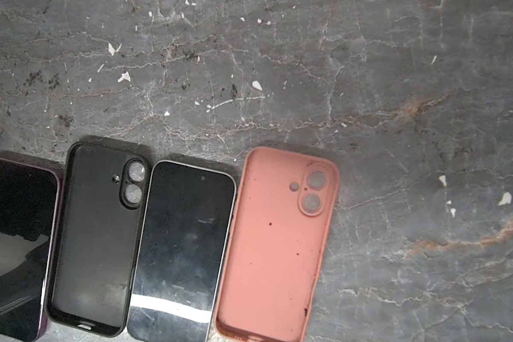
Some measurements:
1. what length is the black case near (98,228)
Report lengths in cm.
approx. 15.3 cm
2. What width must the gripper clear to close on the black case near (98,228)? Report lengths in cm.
approx. 7.5 cm
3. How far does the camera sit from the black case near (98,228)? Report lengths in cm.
approx. 25.1 cm
